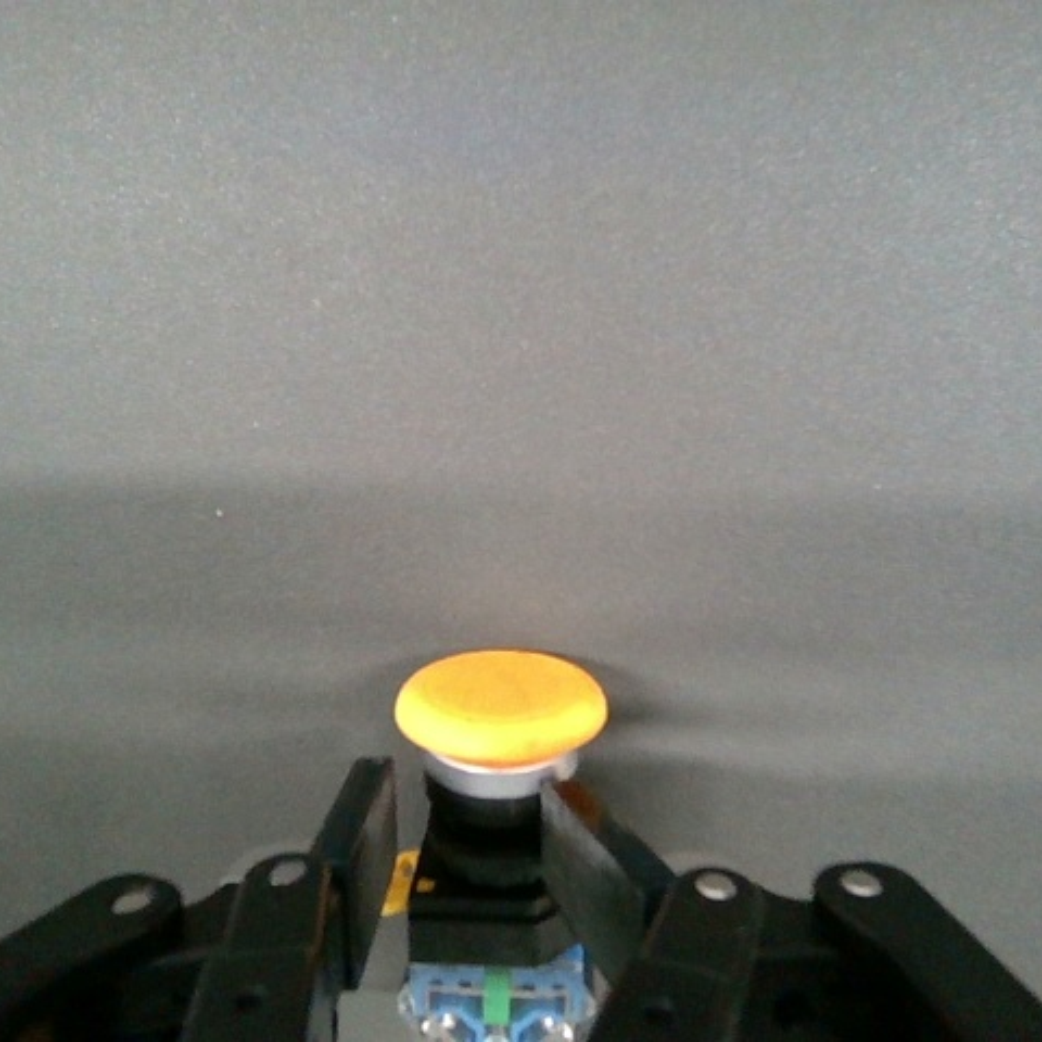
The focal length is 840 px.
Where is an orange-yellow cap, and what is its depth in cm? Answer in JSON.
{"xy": [478, 706], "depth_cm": 15.4}
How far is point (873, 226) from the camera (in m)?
0.154
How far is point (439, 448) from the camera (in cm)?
16.8
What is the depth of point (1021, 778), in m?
0.169
